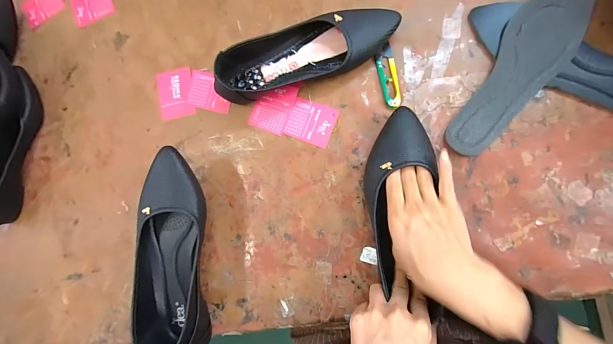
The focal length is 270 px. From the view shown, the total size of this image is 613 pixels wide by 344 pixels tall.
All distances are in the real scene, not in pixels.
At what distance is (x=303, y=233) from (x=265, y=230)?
0.179ft

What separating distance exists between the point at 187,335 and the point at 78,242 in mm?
261

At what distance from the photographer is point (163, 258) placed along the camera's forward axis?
1.155 ft

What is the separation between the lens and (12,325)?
436mm

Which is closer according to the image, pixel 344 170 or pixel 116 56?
pixel 344 170

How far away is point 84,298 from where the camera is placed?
414 millimetres

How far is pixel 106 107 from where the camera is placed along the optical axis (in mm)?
428

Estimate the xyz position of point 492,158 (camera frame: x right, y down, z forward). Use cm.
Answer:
(23.2, -1.6, 33.2)

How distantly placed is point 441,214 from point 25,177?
0.627m

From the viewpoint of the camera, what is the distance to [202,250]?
1.267ft

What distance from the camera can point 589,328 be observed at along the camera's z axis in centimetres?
84.5

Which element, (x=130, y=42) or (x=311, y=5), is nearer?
(x=311, y=5)

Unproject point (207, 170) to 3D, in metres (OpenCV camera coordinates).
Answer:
(-0.146, -0.002, 0.398)

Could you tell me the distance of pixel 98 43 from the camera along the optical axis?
43.3cm

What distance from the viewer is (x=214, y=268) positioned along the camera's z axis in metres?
0.385

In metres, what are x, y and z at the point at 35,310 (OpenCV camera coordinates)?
(-0.431, 0.221, 0.430)

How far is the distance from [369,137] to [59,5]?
1.838 ft

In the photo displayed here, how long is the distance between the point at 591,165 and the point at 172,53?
1.909ft

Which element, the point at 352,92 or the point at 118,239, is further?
the point at 118,239

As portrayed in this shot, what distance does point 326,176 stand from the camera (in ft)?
1.204

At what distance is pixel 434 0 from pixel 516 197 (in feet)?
0.916
